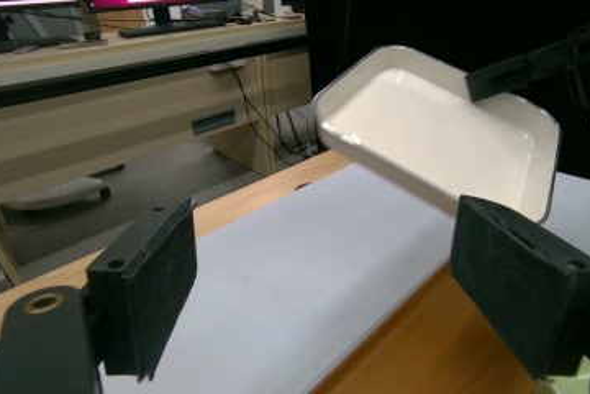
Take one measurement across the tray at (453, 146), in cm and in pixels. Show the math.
Actual size: about 16.1 cm
Opposite edges: (329, 84), (551, 185)
Size in the image = sqrt((551 - 329)^2 + (185 - 84)^2) = 244 px
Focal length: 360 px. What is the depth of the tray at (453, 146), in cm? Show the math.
Distance = focal length * actual size / size in the image = 360 * 16.1 / 244 = 23.8 cm
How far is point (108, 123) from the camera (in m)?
1.268
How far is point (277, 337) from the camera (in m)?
0.299
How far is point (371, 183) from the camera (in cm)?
51.3
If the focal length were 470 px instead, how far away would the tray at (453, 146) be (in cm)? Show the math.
Distance = focal length * actual size / size in the image = 470 * 16.1 / 244 = 31.0 cm
